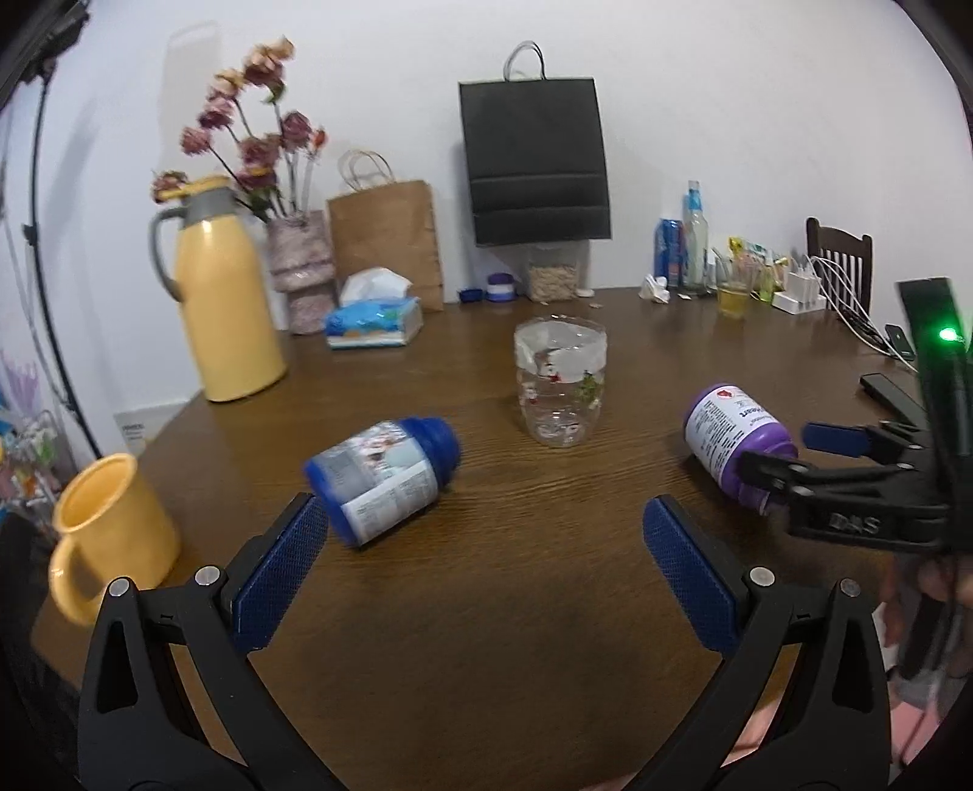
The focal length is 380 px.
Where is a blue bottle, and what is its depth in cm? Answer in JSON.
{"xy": [370, 482], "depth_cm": 20.4}
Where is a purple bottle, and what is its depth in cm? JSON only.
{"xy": [728, 424], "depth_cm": 21.4}
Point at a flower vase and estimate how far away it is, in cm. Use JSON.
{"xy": [302, 264], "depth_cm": 61.3}
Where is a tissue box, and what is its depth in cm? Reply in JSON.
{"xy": [370, 322], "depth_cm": 54.1}
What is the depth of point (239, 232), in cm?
40.4
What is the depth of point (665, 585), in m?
0.175
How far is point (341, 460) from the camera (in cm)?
20.7
